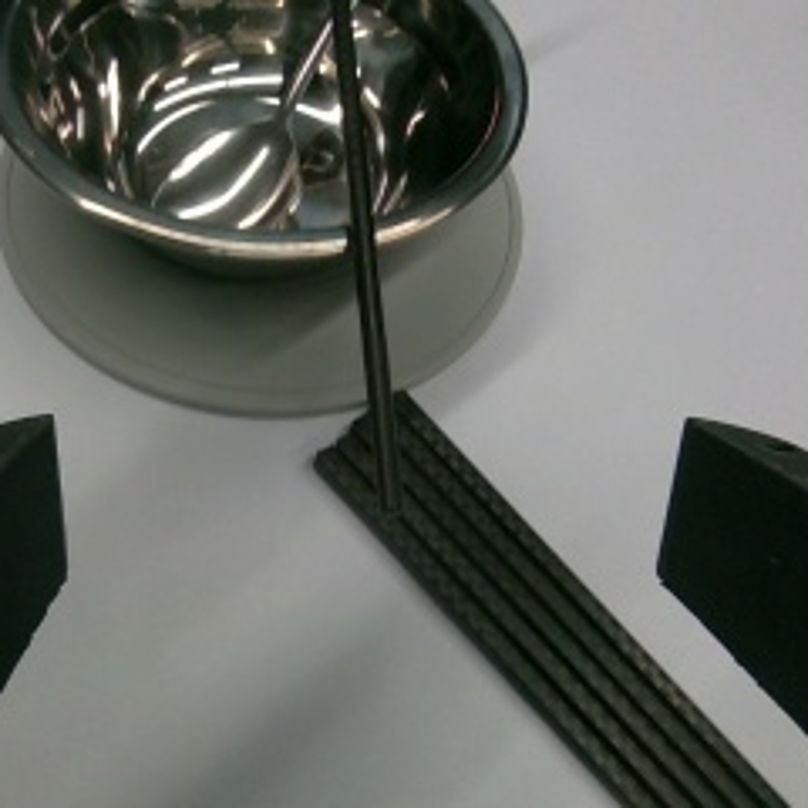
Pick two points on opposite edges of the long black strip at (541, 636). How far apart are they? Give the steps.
Actual size ≈ 2.9 cm
Opposite edges: (501, 674), (588, 594)
Apparent size = √((588 − 501)² + (674 − 594)²) = 118 px
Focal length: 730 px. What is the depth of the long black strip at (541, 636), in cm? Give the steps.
Depth = focal length × actual size ÷ apparent size = 730 × 2.9 ÷ 118 = 17.9 cm
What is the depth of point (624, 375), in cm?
20.9
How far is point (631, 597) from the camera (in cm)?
17.9
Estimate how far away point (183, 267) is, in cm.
20.5
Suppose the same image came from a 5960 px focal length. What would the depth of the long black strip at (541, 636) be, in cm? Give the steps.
Depth = focal length × actual size ÷ apparent size = 5960 × 2.9 ÷ 118 = 146.5 cm
